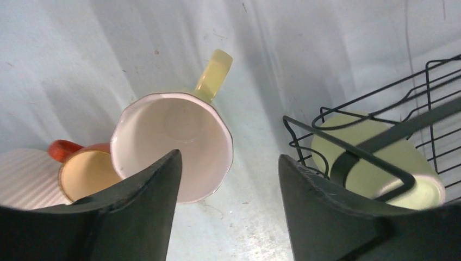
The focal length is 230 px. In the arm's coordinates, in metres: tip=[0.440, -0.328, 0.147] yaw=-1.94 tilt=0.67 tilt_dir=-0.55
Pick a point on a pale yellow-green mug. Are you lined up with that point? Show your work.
Pale yellow-green mug: pixel (172, 120)
Where the gripper would land if lowered straight down: (226, 151)
Offset right in the image ≈ -0.050 m
Offset up in the image ≈ 0.003 m
Image right, in the arm's axes = (cos(yaw), sin(yaw)) = (cos(-1.94), sin(-1.94)) = (-0.361, -0.933)
Image up, in the arm's axes = (-sin(yaw), cos(yaw)) = (0.933, -0.361)
Move = offset right × image right + offset up × image up = -0.050 × (-0.361, -0.933) + 0.003 × (0.933, -0.361) = (0.021, 0.046) m
New position = tip + move = (0.440, -0.328) + (0.021, 0.046) = (0.461, -0.282) m
Distance to move = √(0.021² + 0.046²) = 0.051 m
Lined up (within 0.02 m)? 0.051 ≥ 0.02, so no
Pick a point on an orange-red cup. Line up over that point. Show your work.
Orange-red cup: pixel (88, 175)
Where the gripper would land if lowered straight down: (226, 151)
Offset right in the image ≈ -0.136 m
Offset up in the image ≈ -0.048 m
Image right, in the arm's axes = (cos(yaw), sin(yaw)) = (cos(-1.94), sin(-1.94)) = (-0.361, -0.933)
Image up, in the arm's axes = (-sin(yaw), cos(yaw)) = (0.933, -0.361)
Move = offset right × image right + offset up × image up = -0.136 × (-0.361, -0.933) + (-0.048) × (0.933, -0.361) = (0.004, 0.144) m
New position = tip + move = (0.440, -0.328) + (0.004, 0.144) = (0.444, -0.184) m
Distance to move = √(0.004² + 0.144²) = 0.144 m
Lined up already (within 0.02 m)? 0.144 ≥ 0.02, so no
